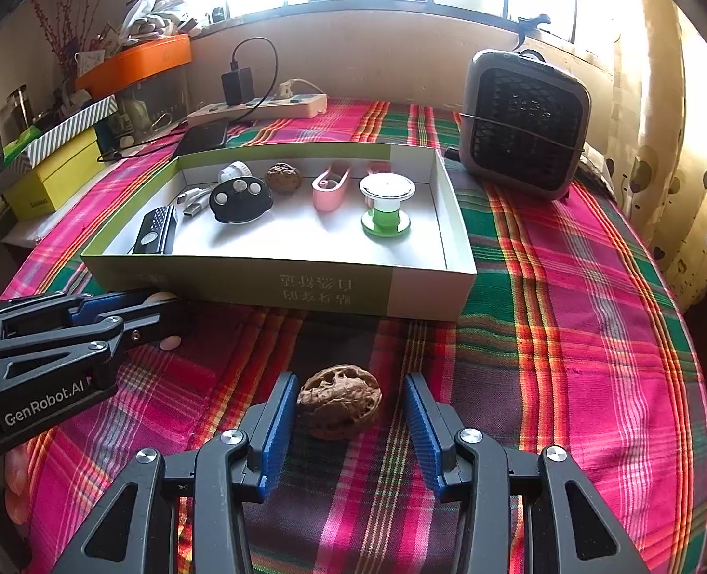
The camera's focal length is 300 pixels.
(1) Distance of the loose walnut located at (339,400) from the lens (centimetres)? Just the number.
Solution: 9.6
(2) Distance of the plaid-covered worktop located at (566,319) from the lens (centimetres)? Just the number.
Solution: 14.8
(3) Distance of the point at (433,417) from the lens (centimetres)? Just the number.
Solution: 8.4
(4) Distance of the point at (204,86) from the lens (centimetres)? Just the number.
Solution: 50.2
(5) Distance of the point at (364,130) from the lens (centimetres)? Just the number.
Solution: 34.8
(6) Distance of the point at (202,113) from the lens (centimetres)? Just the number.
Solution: 41.7
